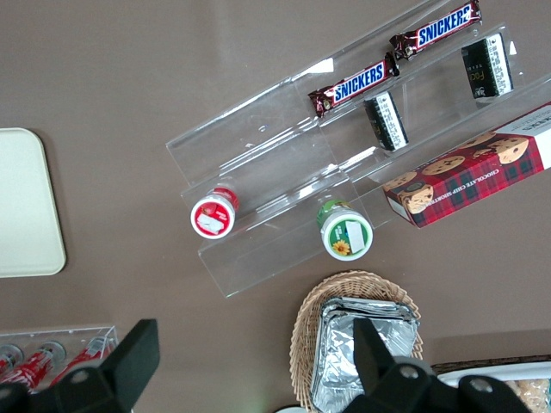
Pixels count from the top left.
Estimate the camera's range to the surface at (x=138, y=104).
21.7 inches
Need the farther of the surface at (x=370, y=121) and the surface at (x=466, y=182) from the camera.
the surface at (x=370, y=121)
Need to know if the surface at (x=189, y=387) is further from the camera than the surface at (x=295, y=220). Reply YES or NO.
YES
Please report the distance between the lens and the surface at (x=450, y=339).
26.2 inches
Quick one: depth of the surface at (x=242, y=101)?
21.7 inches
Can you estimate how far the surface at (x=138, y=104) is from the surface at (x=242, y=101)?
6.6 inches
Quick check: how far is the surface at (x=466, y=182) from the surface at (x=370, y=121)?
7.9 inches
